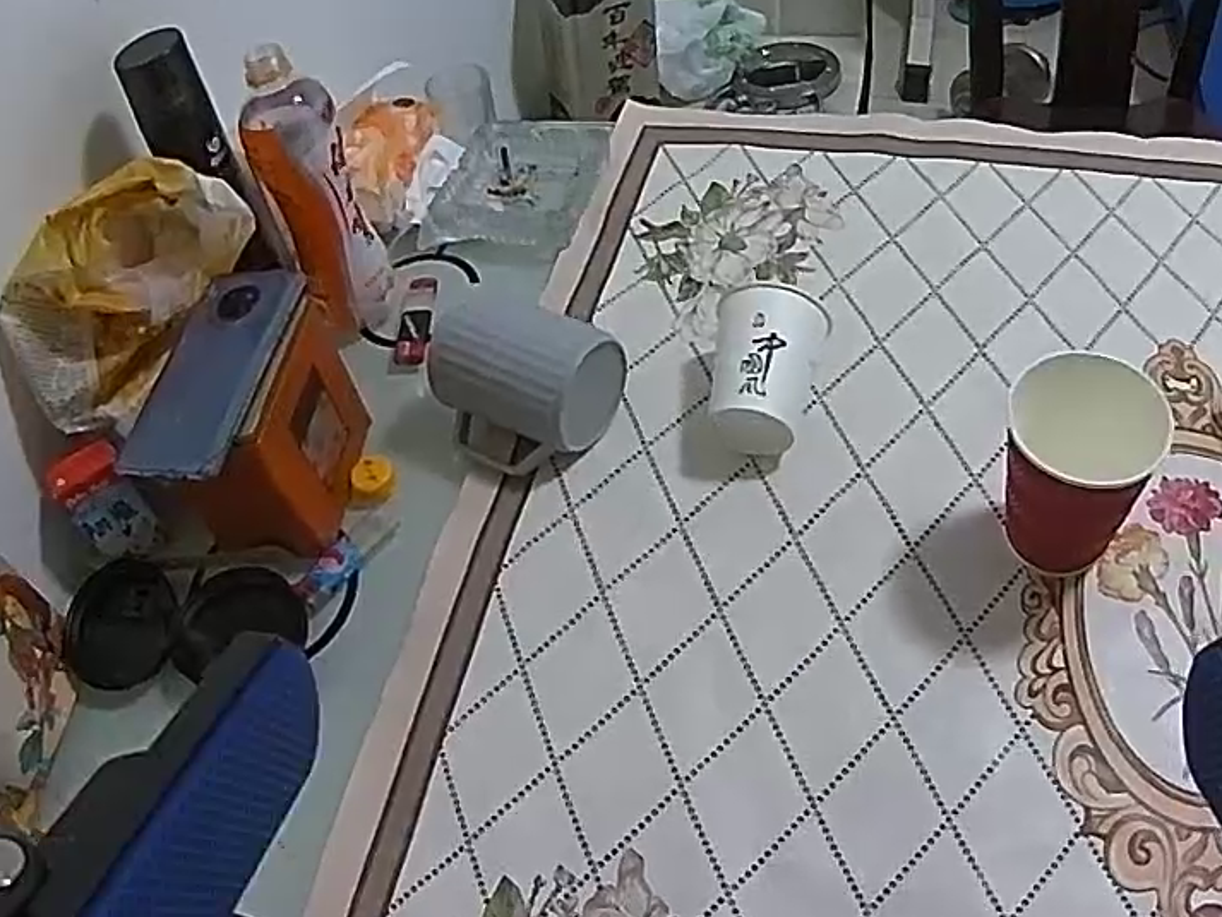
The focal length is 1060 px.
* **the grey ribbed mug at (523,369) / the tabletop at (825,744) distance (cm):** 27.9
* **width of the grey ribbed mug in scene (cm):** 12.4
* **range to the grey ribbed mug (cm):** 62.1
